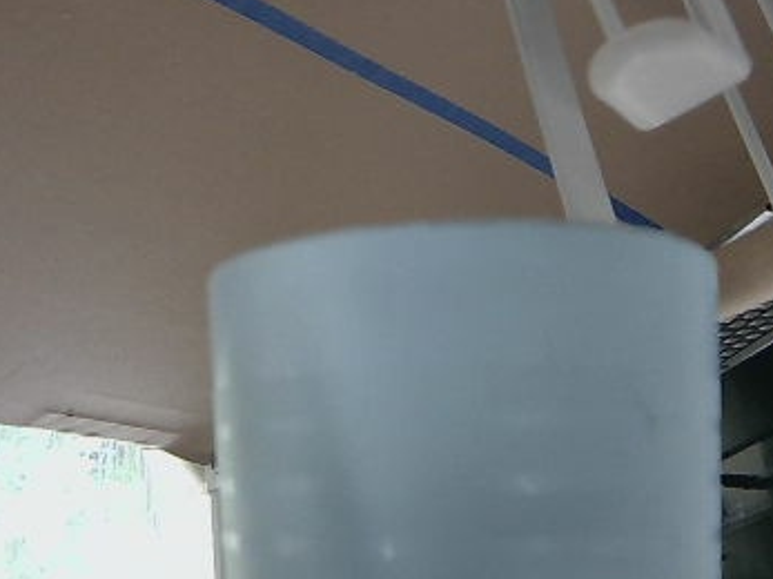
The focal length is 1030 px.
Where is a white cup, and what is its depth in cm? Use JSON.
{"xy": [471, 410], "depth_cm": 10.0}
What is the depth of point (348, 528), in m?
0.10
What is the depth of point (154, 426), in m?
0.70
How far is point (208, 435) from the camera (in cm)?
72.9
